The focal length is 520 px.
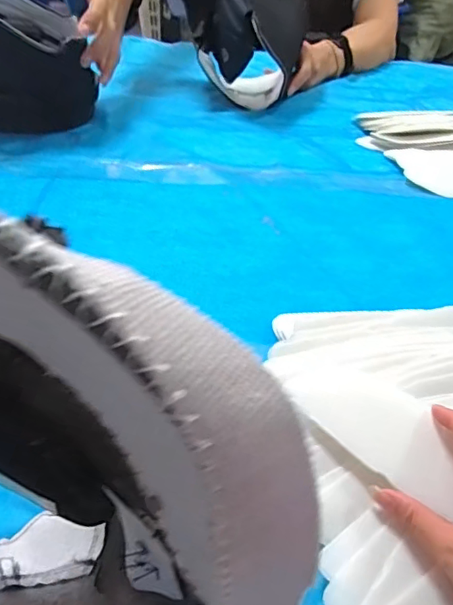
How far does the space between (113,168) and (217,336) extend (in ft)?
1.952

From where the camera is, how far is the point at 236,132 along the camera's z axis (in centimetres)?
76.2

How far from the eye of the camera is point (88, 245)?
549 mm

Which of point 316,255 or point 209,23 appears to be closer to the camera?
point 316,255

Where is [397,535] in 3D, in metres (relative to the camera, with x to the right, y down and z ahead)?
(0.109, 0.148, 0.308)

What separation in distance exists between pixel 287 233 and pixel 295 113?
1.071 ft

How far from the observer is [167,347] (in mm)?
101

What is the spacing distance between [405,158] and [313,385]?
445 millimetres

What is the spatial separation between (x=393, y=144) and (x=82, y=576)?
65.4 cm

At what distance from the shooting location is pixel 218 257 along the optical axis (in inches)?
21.61

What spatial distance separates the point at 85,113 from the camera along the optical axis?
2.457ft

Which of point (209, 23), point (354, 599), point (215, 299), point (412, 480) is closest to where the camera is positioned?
point (354, 599)

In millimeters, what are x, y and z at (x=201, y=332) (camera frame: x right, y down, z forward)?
(-5, 7, 111)

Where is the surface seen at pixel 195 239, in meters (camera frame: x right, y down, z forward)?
(-0.030, -0.064, 0.568)

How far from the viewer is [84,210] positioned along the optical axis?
2.003 ft

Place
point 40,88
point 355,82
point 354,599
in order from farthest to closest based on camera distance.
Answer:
point 355,82, point 40,88, point 354,599

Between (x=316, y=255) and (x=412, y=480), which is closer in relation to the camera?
(x=412, y=480)

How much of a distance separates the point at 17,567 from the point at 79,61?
59.6 centimetres

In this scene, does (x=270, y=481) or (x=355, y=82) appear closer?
(x=270, y=481)

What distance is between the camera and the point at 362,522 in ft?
1.040

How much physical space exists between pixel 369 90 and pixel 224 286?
566 mm

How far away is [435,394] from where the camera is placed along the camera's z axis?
0.369 meters

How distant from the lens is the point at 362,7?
1069mm
